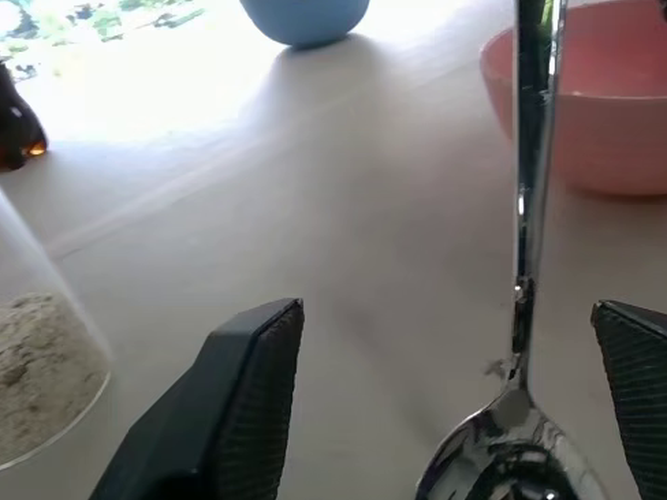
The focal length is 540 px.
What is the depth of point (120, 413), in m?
0.181
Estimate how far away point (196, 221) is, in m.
0.283
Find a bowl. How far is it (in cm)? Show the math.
Position in the image: (313, 17)
Edges: (257, 26), (368, 0)
Apparent size = √((368 − 257)² + (26 − 0)²) = 114 px
Real size ≈ 10.5 cm
Depth = focal length × real size / apparent size = 540 × 10.5 / 114 = 49.7 cm
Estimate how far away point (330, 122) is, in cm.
36.4
